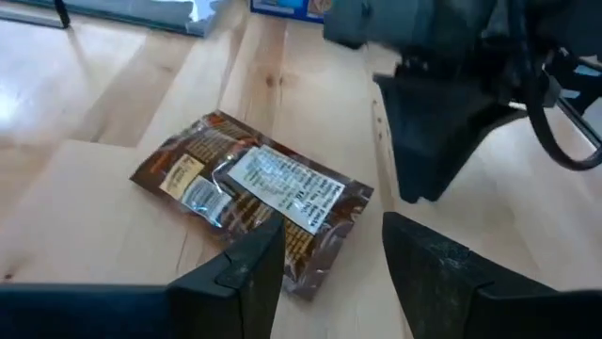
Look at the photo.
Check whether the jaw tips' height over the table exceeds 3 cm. Yep
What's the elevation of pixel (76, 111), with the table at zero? Approximately 0.0 cm
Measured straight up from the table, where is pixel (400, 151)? Approximately 4.0 cm
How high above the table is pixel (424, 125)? Approximately 6.2 cm
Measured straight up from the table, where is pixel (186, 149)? Approximately 1.6 cm
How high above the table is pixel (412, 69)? Approximately 8.6 cm
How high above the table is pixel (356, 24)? Approximately 10.9 cm
